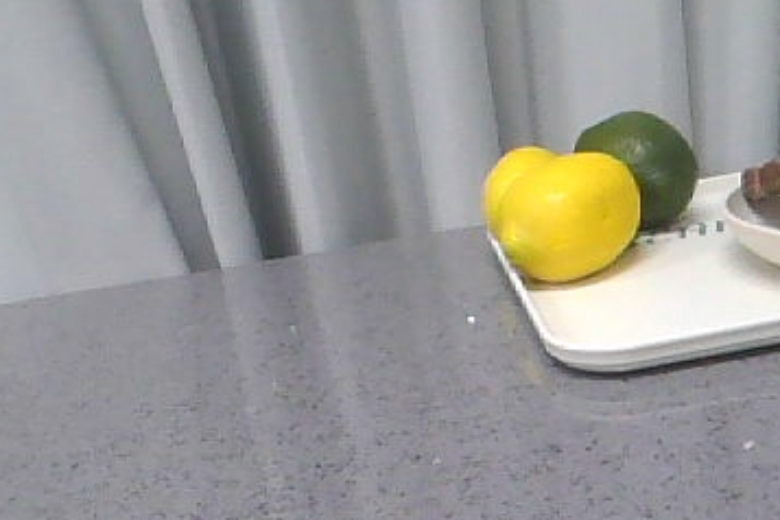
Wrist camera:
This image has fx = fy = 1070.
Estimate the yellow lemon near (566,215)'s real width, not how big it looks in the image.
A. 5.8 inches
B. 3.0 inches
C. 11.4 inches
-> B
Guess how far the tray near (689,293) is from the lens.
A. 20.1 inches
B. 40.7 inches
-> A
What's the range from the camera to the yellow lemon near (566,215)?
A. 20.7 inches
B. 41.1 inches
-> A
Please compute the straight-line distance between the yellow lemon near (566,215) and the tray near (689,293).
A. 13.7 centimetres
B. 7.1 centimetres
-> B
